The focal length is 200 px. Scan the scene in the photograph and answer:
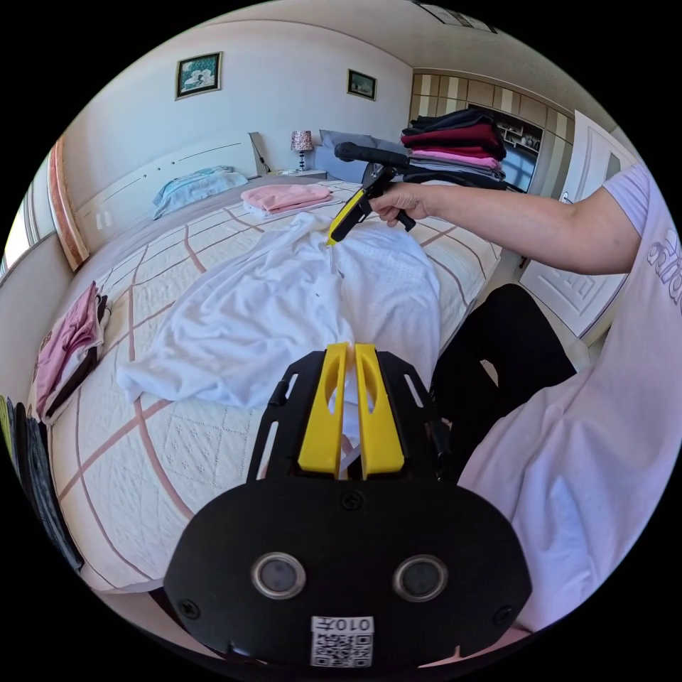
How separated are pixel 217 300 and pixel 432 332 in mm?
394

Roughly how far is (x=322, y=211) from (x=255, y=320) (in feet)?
1.992

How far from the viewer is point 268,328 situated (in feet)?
0.893

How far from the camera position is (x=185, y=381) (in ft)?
0.676

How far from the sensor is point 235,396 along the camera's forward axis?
20.5cm

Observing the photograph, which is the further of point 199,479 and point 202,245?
point 202,245

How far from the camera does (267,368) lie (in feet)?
0.763

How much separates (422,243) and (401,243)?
98mm

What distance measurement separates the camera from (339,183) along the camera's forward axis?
108.2cm

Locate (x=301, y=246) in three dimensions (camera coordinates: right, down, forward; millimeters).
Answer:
(-95, -229, 411)

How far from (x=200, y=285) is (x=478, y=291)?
72.4 centimetres

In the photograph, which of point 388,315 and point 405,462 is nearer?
point 405,462

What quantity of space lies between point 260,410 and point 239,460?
2.56 inches

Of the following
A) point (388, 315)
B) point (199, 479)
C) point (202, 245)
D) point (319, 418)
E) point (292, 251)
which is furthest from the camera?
point (202, 245)

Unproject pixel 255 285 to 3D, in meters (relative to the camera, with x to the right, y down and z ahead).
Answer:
(-0.156, -0.111, 0.322)

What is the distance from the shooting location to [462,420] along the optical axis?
1.121 feet

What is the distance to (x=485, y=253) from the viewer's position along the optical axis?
569 millimetres

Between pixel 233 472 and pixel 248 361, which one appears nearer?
pixel 233 472

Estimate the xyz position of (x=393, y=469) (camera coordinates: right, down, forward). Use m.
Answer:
(0.017, 0.042, 0.060)

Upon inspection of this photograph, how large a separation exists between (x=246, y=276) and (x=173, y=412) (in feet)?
0.866

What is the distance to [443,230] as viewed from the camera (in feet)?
1.937

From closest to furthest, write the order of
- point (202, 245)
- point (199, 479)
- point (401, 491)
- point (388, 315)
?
point (401, 491) → point (199, 479) → point (388, 315) → point (202, 245)

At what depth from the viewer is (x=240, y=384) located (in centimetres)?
21.1
